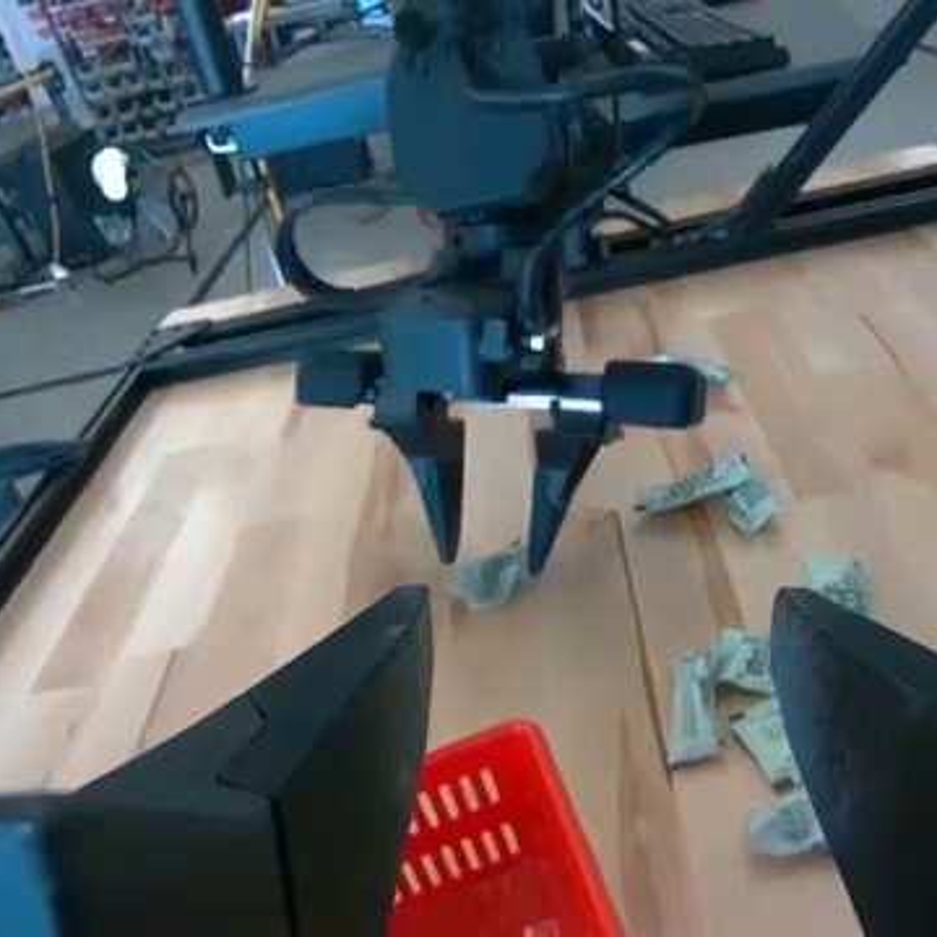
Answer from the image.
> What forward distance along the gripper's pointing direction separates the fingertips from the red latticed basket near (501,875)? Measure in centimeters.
around 12.4cm
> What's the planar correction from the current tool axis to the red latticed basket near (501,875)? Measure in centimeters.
2.0cm left, then 16.8cm down
